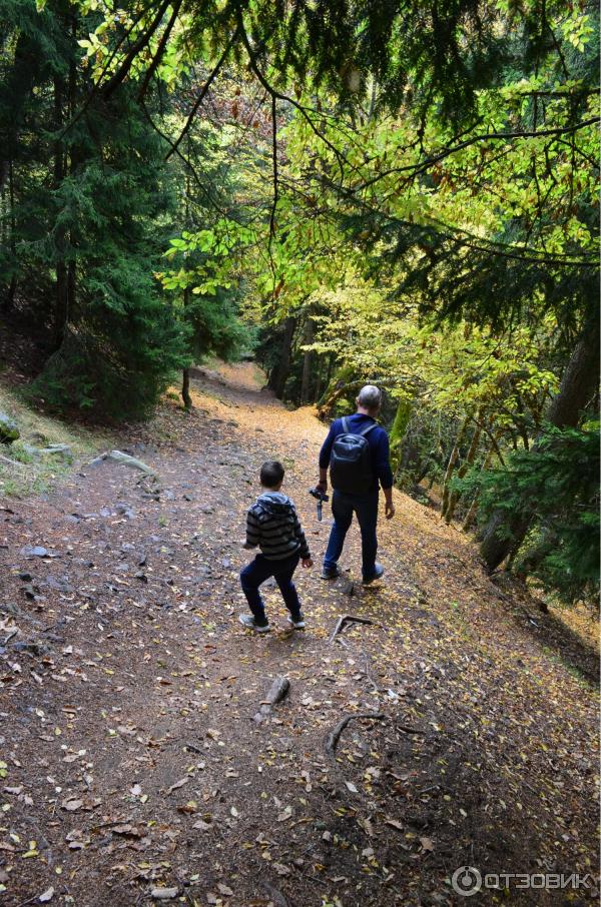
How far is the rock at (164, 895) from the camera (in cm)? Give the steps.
Edges: (150, 894), (177, 894)
Physical size ≈ 13.8 cm
Apparent size = 177 − 150 = 27 px
Focal length ≈ 500 px
Depth = focal length × physical size / apparent size = 500 × 13.8 / 27 = 255.6 cm
